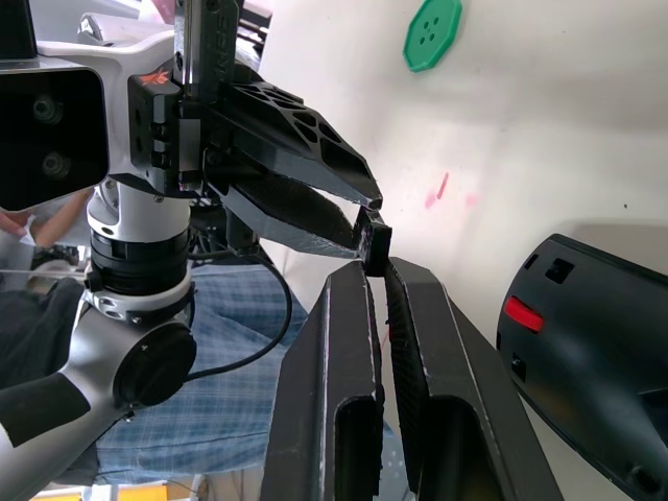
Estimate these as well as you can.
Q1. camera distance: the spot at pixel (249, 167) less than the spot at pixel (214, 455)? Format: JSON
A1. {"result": true}

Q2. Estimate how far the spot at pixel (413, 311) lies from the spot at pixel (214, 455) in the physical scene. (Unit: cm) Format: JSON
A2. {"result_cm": 77.0}

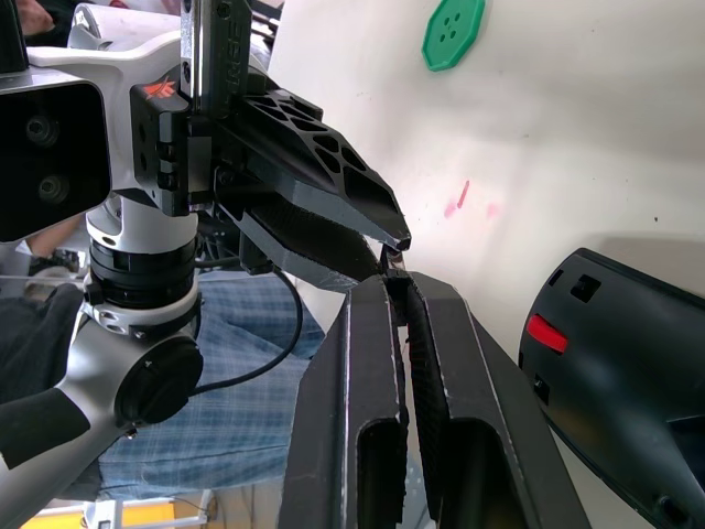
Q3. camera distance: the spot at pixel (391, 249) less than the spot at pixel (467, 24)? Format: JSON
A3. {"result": true}

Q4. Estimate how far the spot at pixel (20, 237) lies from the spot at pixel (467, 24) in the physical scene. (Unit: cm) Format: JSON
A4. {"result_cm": 22.4}

